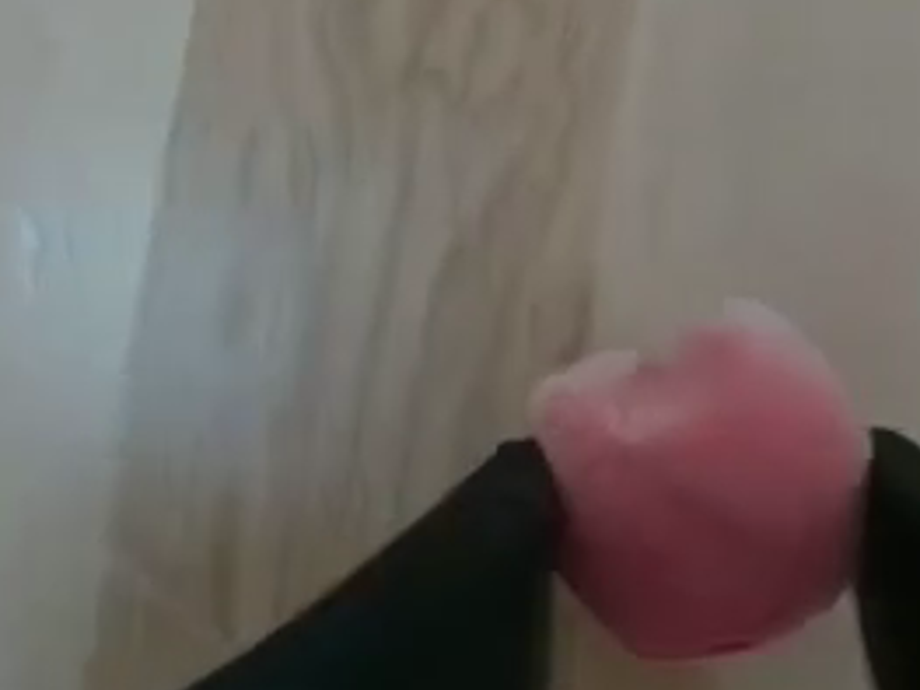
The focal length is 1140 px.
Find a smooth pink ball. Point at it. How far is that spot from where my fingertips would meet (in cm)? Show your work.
Where the fingertips would meet: pixel (697, 486), depth ≈ 11.0 cm
Smooth pink ball: pixel (701, 436), depth ≈ 9.7 cm
Ahead = object depth - fingertip depth = 9.7 - 11.0 = -1.3 cm
Right of the fingertips ≈ -0.1 cm
Down from the fingertips ≈ -0.6 cm
Straight-line distance = sqrt(ahead^2 + right^2 + down^2) = sqrt((-1.3)^2 + (-0.1)^2 + (-0.6)^2) = 1.4 cm
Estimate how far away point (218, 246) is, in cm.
11.9
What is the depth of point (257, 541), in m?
0.117
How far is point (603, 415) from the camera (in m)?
0.099
